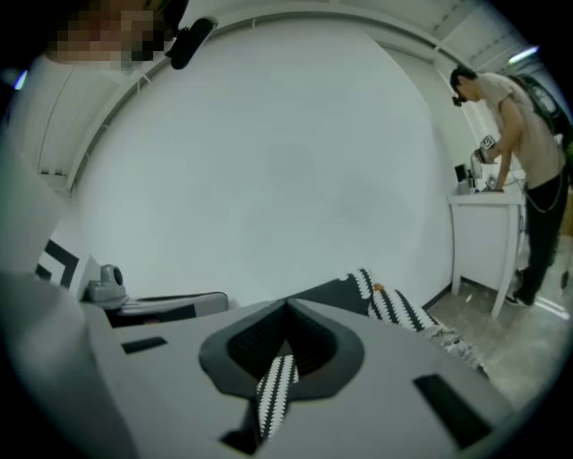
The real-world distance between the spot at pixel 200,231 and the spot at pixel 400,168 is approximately 107 centimetres.
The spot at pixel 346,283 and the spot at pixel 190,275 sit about 80 centimetres from each other.
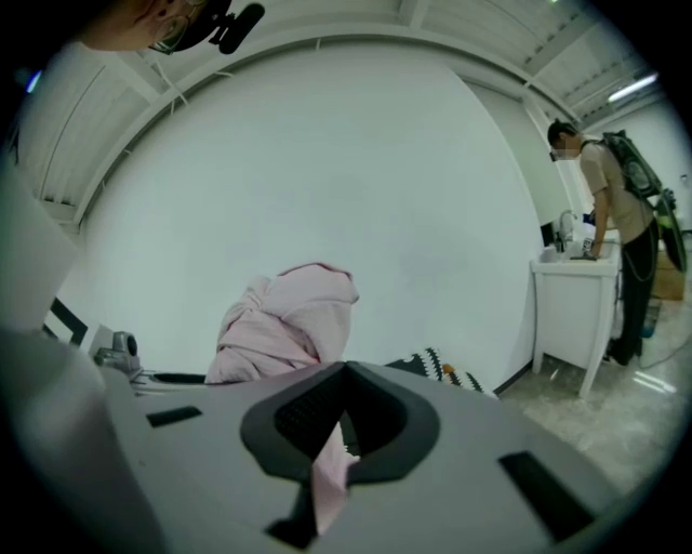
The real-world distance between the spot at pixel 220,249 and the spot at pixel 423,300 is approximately 86 centimetres.
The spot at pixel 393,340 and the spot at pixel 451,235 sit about 50 centimetres from each other.
